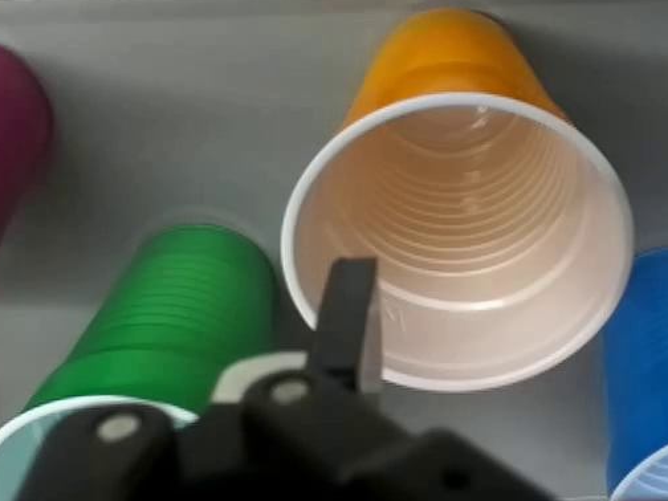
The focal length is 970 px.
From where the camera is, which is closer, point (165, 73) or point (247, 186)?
point (165, 73)

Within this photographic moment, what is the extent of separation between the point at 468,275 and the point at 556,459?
18.9 cm

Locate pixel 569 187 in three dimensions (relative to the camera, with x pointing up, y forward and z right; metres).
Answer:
(0.019, 0.283, 0.070)

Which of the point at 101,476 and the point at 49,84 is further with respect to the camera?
the point at 49,84

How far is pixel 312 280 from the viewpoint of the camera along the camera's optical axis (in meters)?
0.269

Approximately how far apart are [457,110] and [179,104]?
0.104m

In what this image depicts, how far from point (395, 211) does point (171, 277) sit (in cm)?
8.8

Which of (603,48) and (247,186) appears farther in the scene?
(247,186)

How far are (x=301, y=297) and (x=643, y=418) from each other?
127mm

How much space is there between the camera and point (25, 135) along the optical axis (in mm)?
349

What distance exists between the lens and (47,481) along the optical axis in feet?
0.341

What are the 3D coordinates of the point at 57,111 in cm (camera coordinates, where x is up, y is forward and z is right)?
(5.2, 37.4, -10.2)

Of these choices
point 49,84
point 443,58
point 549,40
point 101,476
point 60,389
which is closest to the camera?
point 101,476

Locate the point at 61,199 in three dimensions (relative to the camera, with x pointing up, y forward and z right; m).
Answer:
(0.021, 0.397, -0.105)

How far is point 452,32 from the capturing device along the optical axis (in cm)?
31.0

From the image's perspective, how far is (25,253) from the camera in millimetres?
413

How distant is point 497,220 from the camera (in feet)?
1.062

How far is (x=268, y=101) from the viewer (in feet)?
1.198

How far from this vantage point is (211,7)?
346 mm

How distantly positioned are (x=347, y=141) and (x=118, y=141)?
166 millimetres

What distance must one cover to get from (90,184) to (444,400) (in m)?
0.180

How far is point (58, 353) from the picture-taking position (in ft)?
1.449

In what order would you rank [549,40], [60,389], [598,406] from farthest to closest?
[598,406] > [549,40] > [60,389]
